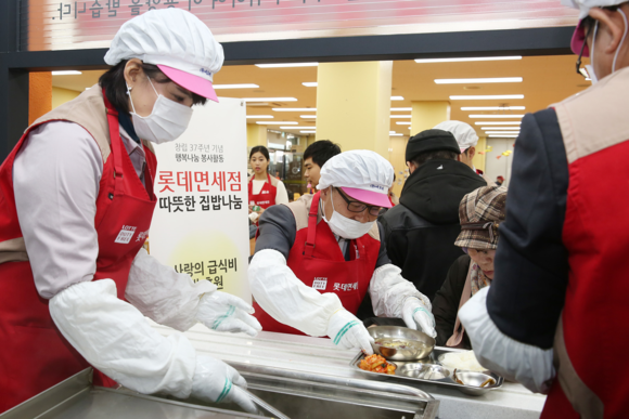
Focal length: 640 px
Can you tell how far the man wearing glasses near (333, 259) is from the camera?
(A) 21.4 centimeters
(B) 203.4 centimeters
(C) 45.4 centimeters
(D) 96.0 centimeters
(B) 203.4 centimeters
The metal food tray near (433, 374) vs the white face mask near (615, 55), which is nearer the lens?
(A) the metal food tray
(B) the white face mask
(B) the white face mask
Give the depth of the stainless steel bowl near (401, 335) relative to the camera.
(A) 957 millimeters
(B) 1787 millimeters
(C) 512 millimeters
(B) 1787 millimeters
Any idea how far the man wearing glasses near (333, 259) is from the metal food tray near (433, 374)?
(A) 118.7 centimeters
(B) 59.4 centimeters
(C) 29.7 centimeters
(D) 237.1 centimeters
(B) 59.4 centimeters
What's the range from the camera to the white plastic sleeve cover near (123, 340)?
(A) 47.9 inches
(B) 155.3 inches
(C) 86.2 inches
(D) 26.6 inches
(A) 47.9 inches
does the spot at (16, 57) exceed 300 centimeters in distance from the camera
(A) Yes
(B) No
(B) No
